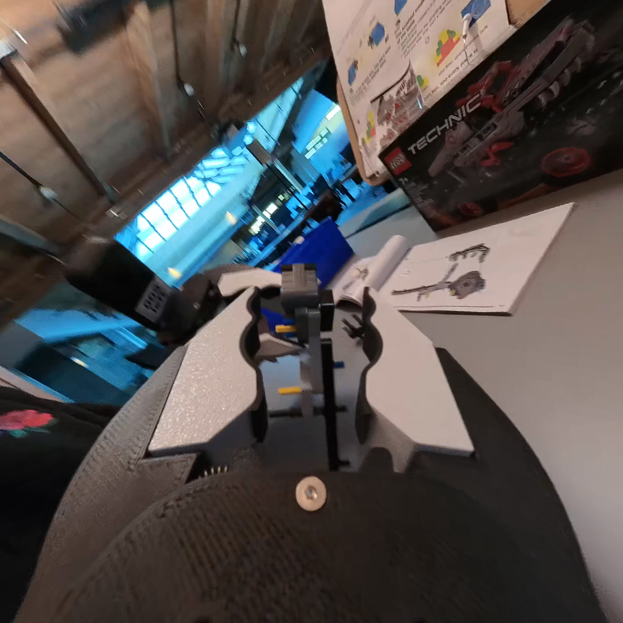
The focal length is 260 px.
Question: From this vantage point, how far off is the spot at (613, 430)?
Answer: Roughly 0.120 meters.

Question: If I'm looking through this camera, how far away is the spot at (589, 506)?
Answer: 0.110 meters.

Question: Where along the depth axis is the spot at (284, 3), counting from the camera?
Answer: That's 4.339 meters.

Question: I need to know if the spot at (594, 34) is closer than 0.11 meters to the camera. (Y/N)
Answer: N.

